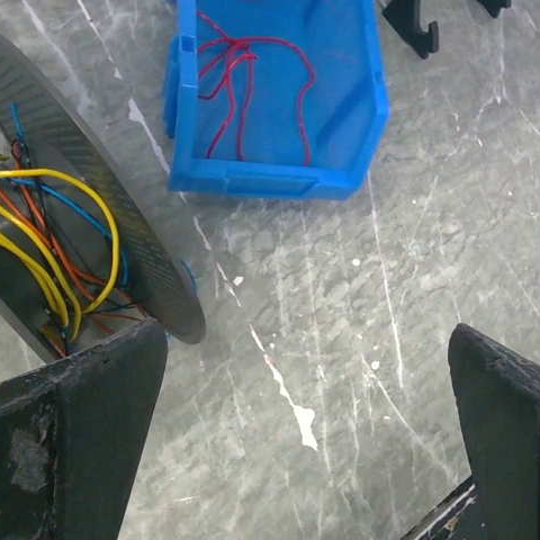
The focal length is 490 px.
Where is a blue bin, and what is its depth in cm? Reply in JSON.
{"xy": [327, 25], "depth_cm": 44.4}
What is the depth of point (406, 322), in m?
0.46
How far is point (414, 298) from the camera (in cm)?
46.6
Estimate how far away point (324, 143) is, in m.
0.44
